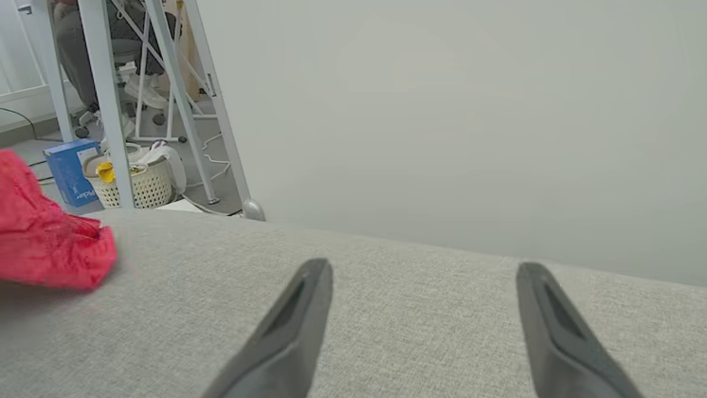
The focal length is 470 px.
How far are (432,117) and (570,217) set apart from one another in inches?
7.21

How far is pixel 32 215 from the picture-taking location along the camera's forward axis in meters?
0.36

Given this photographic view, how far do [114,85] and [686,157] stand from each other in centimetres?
110.1

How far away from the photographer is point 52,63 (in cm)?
159.8

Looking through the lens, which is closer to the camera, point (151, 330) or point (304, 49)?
point (151, 330)

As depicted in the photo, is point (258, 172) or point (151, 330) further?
point (258, 172)

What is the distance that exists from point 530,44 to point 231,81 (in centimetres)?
42.7

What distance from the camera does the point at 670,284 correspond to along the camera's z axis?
0.26 metres

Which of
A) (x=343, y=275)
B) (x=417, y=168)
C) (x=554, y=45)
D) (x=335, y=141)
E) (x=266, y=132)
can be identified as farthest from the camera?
(x=266, y=132)

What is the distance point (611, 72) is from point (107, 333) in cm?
42.9

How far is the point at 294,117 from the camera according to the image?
0.65 meters

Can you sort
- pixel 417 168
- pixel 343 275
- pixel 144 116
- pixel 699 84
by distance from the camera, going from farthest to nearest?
pixel 144 116, pixel 417 168, pixel 699 84, pixel 343 275

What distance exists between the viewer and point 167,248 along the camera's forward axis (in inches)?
15.49

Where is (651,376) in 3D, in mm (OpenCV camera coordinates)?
(133, 80, 191)

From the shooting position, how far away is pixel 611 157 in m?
0.42

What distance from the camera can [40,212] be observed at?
37.3 cm

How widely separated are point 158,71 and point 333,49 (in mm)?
2025

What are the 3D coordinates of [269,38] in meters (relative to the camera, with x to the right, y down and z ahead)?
(-0.104, -0.202, 0.617)

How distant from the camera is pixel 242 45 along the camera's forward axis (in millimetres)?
652

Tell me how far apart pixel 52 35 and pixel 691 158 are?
1.78 m

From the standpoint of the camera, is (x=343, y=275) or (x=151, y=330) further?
(x=343, y=275)

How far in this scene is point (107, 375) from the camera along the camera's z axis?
252 millimetres

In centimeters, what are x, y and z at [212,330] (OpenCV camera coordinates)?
(-8.0, 7.5, 27.3)
